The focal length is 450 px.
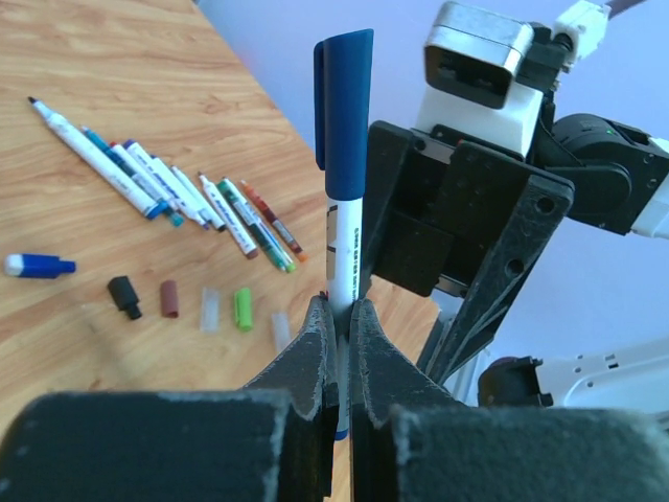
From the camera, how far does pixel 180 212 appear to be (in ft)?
1.450

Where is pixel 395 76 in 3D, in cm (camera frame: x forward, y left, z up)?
(70.3, -9.6, 27.1)

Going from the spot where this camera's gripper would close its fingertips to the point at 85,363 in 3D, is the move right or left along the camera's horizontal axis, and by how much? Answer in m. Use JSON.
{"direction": "left", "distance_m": 0.168}

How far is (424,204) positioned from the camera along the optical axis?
0.250 meters

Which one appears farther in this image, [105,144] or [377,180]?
[105,144]

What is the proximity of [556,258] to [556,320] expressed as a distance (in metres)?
0.103

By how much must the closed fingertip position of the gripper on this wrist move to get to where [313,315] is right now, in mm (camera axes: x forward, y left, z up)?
(-24, 10, 1)

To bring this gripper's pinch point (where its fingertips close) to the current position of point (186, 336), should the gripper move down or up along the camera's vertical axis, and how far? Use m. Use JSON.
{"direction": "down", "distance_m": 0.050}

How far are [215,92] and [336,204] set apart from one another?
0.569 meters

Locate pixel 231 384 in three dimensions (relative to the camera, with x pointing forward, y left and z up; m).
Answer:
(0.370, 0.084, -0.109)

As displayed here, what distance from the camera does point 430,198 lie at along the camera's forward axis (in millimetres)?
249

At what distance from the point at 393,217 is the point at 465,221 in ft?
0.127

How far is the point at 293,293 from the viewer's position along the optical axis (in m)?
0.492

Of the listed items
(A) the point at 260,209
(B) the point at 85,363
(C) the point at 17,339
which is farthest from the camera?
(A) the point at 260,209

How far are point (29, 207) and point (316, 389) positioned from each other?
0.343 meters

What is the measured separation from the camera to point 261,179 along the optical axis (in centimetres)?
57.8

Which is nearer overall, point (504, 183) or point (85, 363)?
point (504, 183)

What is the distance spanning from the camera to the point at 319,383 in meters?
0.082

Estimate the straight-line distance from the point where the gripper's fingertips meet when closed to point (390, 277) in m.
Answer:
0.132

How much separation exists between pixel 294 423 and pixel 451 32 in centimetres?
19.5

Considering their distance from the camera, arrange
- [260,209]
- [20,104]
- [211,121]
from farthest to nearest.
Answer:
[211,121] → [260,209] → [20,104]

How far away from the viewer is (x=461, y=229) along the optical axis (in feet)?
0.798

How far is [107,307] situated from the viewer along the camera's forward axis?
1.093 ft

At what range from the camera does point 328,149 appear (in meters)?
0.112

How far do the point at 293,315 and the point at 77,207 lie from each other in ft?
0.719

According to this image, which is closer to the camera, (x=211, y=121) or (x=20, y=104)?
(x=20, y=104)

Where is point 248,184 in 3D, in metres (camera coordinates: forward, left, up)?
(0.551, 0.104, 0.080)
